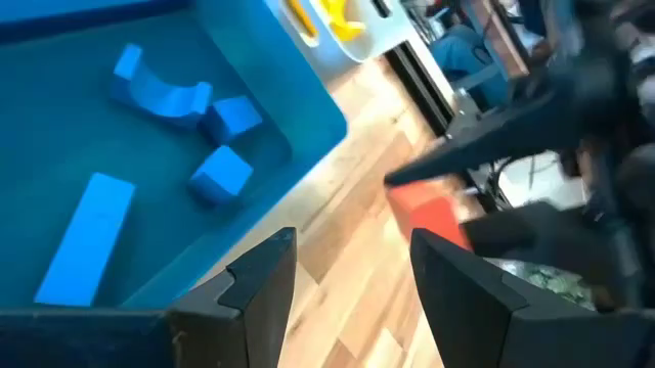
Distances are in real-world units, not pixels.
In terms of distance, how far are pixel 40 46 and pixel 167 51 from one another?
8.5cm

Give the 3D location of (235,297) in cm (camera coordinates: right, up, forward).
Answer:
(-1.8, -2.1, 6.2)

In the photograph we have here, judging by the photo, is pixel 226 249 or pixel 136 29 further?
pixel 136 29

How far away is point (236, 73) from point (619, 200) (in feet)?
0.991

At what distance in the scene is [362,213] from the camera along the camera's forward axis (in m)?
0.378

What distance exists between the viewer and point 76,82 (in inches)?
8.57

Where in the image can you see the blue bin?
[154, 61]

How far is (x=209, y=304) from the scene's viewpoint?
0.197 feet

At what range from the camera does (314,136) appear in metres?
0.316

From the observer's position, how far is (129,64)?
0.707 ft

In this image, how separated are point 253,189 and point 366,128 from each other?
0.700 ft

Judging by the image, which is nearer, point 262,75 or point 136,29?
point 136,29

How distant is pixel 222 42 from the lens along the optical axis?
0.311 metres

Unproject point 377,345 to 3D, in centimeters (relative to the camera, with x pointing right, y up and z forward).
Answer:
(4.6, -15.4, 32.2)

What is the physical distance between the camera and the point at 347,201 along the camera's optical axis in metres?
0.367

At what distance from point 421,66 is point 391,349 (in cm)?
47.7

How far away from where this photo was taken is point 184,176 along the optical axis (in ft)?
0.812

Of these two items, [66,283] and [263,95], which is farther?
[263,95]
